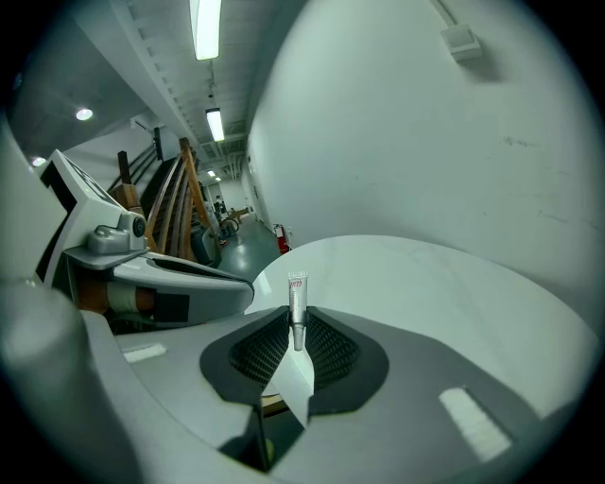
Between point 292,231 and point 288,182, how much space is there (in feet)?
1.966

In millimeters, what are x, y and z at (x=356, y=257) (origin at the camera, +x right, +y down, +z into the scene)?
(173, 58, 414)

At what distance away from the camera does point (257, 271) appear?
189.3 cm

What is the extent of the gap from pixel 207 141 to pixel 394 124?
373.8cm

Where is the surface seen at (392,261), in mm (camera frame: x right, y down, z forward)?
(258, 63, 354)

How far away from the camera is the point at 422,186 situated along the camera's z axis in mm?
362

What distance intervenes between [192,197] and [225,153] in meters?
1.784

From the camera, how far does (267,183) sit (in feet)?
7.179

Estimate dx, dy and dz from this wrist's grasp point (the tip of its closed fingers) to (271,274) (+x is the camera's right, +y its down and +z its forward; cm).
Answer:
(-7.7, 5.6, 31.3)

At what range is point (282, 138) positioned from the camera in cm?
117.5

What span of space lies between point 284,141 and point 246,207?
3310mm

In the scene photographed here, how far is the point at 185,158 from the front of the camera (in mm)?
1949

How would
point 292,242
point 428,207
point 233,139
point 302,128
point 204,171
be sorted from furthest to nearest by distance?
point 204,171
point 233,139
point 292,242
point 302,128
point 428,207

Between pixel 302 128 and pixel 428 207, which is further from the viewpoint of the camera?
pixel 302 128

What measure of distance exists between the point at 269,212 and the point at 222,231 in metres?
1.675

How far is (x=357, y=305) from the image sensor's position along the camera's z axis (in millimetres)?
258

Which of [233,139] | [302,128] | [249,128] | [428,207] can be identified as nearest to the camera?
[428,207]

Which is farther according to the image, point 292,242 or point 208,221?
point 208,221

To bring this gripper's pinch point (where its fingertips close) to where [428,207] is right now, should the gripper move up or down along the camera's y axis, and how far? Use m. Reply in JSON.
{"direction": "up", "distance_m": 0.153}

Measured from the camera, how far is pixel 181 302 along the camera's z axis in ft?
0.234

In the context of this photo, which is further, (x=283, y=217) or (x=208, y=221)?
(x=208, y=221)

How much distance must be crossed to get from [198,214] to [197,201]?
231mm

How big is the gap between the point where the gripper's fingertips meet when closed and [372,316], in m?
0.205

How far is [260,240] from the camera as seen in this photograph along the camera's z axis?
9.686 feet

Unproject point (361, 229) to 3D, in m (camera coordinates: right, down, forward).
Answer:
(0.314, -0.047, 0.693)

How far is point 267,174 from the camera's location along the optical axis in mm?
2010

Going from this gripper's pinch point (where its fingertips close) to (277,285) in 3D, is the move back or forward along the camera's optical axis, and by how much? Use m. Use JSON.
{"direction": "forward", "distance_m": 0.263}
